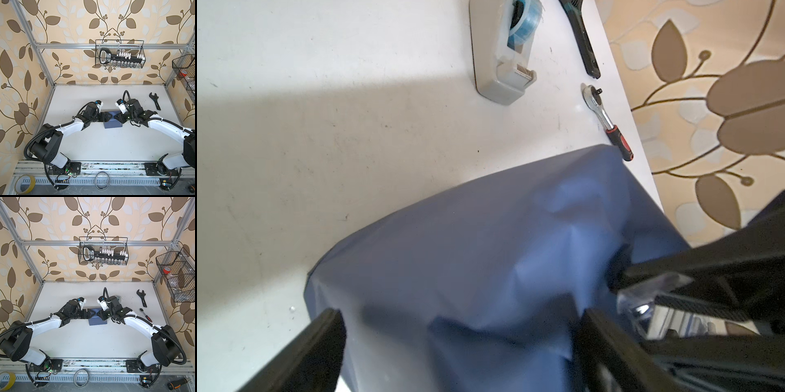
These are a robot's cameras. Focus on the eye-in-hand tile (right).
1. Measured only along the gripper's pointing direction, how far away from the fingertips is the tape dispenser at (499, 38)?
To be level with the tape dispenser at (499, 38), the gripper must still advance 229 mm.
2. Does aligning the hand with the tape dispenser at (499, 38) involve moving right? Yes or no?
yes
